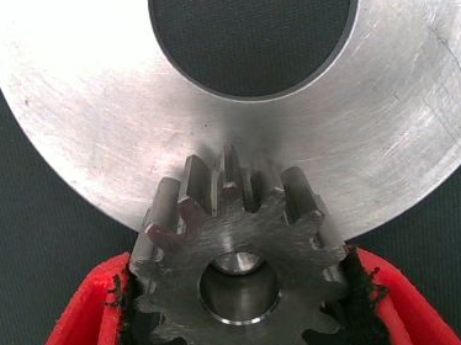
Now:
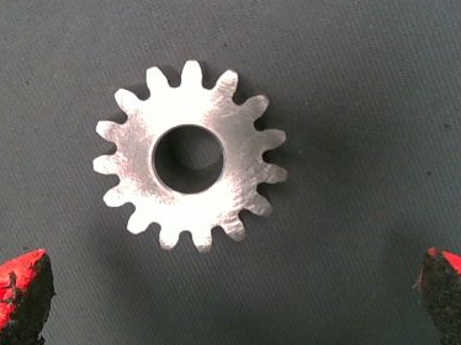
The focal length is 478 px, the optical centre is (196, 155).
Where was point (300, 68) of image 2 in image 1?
out of view
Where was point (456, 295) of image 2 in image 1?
on the gripper
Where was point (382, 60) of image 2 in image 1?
out of view
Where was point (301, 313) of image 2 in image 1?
out of view
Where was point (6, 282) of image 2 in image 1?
on the gripper
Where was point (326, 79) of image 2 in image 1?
out of view
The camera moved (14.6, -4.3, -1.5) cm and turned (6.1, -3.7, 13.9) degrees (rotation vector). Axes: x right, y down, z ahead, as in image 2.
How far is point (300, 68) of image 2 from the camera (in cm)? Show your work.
Same point in image 1: out of view, so can't triangulate
Depth by eye ≈ 12.1 cm
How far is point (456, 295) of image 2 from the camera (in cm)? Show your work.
Same point in image 1: it moves with the camera, so can't triangulate
Depth by eye ≈ 8.3 cm
